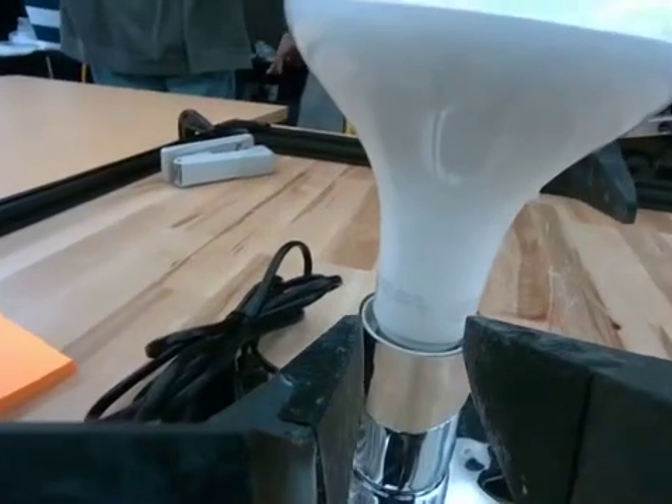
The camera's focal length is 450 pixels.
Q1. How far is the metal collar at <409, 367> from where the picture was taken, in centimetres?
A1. About 12.0 cm.

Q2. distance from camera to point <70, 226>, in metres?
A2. About 0.373 m.

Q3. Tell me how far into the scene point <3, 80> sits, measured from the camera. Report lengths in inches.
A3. Maybe 40.4 in.

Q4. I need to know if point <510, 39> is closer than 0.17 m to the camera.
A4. yes

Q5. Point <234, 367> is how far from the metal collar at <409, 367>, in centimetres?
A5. My estimate is 10.9 cm.

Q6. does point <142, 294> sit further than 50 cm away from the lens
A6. no

